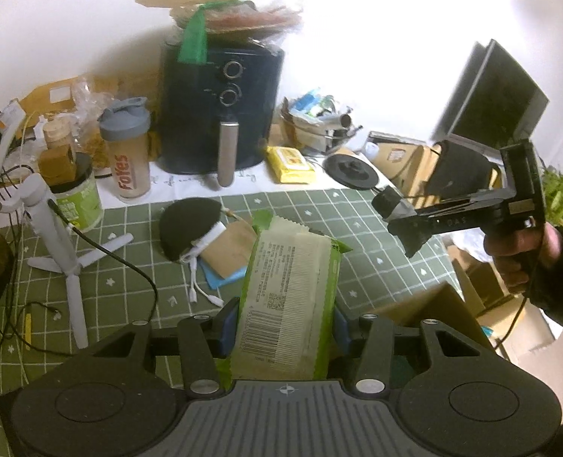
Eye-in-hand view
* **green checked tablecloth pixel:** (319, 211)
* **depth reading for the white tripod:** 284 mm
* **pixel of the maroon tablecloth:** no maroon tablecloth in this image
